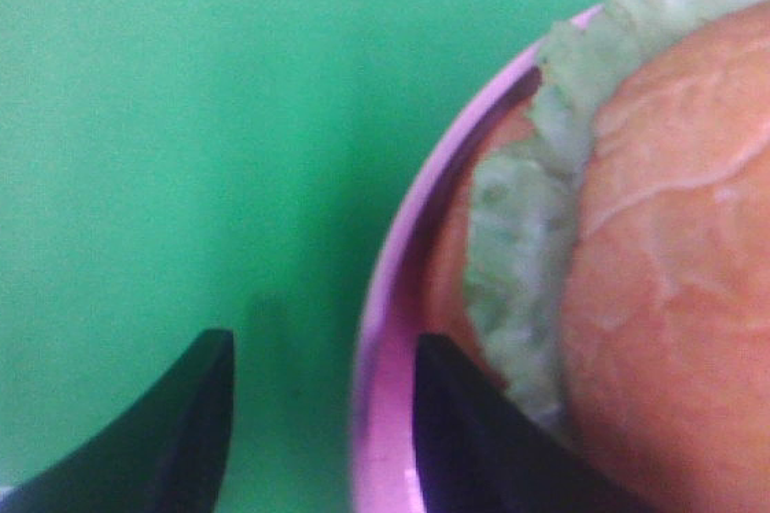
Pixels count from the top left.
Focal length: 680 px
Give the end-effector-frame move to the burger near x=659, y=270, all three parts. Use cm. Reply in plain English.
4.0 cm right, 3.3 cm up and 2.4 cm back from the fingertips.
